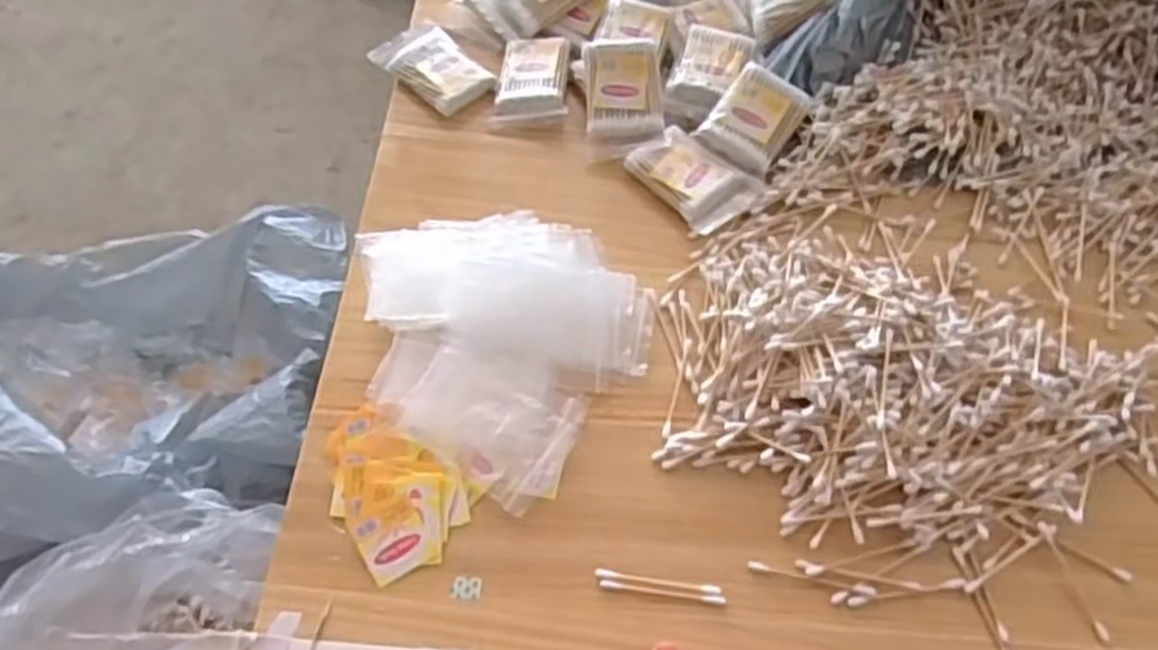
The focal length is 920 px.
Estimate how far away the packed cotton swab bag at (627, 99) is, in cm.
65.1
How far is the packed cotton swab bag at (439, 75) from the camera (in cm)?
68.8
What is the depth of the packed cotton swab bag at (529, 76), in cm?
68.0
